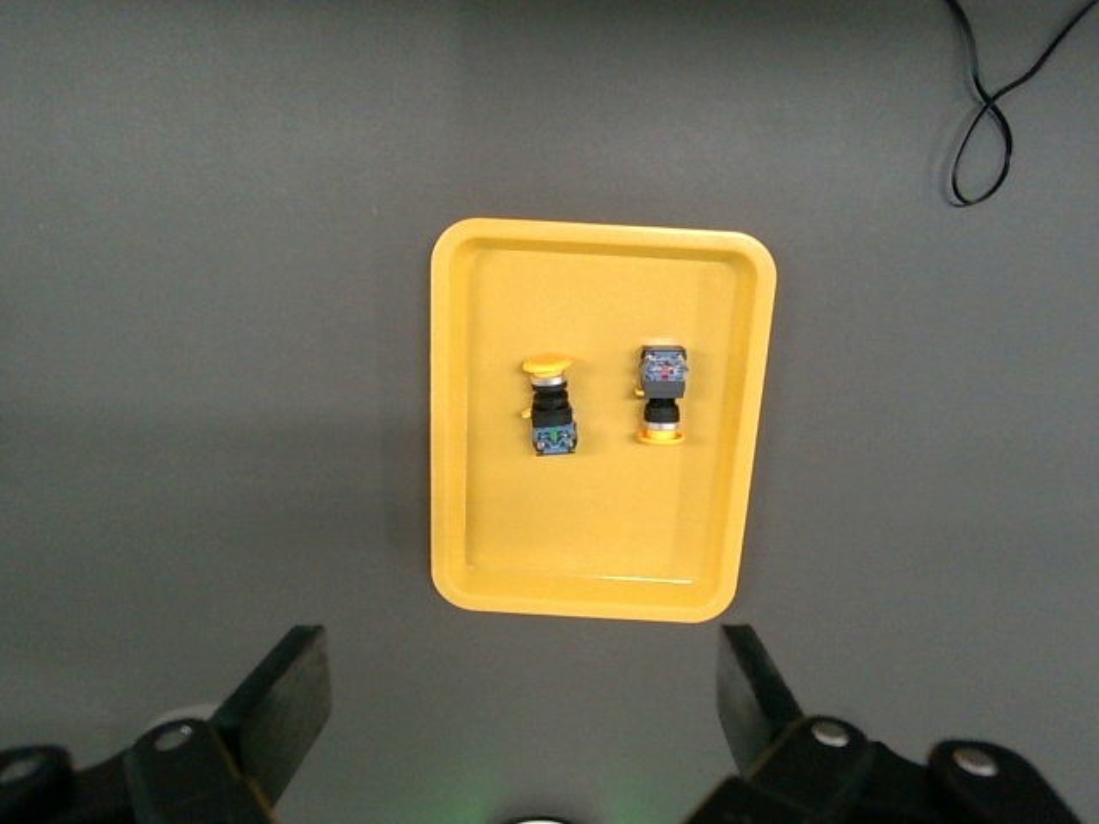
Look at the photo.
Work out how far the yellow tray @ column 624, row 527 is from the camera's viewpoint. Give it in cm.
Around 58.9 centimetres
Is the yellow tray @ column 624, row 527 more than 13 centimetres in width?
Yes
